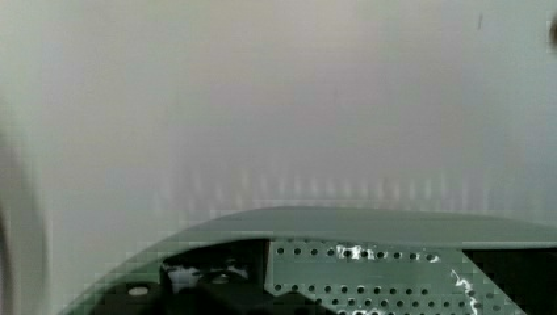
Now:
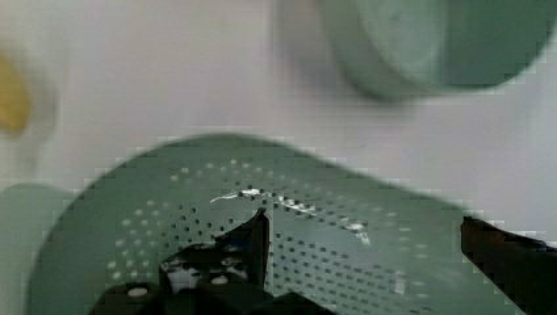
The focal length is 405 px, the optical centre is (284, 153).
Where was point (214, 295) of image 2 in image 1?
on the gripper
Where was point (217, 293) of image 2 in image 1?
on the gripper
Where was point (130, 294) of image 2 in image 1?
on the gripper
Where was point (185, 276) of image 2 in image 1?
on the gripper
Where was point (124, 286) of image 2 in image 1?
on the gripper
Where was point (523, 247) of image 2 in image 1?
on the gripper
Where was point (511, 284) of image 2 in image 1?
on the gripper
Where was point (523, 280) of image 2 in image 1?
on the gripper
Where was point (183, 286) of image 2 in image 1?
on the gripper
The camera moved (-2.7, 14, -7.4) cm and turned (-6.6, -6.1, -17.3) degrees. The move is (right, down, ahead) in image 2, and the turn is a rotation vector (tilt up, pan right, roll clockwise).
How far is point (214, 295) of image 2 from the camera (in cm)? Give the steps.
Same point in image 1: it moves with the camera, so can't triangulate
Estimated depth ~ 9.3 cm
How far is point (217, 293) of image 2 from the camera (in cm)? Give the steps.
Same point in image 1: it moves with the camera, so can't triangulate
Estimated depth ~ 9.4 cm
